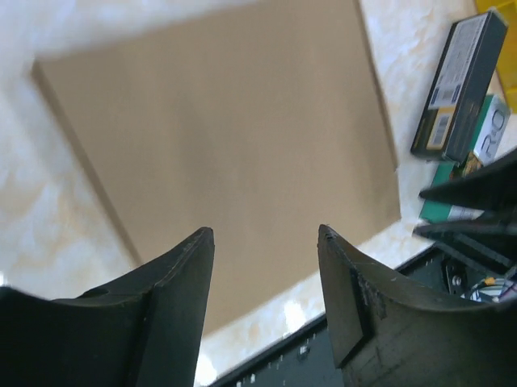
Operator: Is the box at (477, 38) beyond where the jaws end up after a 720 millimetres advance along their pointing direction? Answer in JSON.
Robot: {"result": false}
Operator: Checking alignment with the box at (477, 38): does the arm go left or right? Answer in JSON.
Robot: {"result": "right"}
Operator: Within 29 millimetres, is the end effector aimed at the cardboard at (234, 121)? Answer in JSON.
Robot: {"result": false}
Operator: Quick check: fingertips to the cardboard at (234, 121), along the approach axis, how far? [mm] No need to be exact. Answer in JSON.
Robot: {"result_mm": 170}
